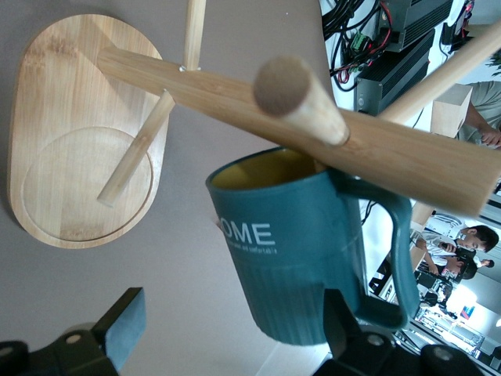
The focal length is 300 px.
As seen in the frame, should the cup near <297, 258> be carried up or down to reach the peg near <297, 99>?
up

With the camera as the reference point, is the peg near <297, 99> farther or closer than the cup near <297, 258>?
closer

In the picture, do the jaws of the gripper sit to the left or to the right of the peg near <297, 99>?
left

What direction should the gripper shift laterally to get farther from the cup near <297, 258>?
left

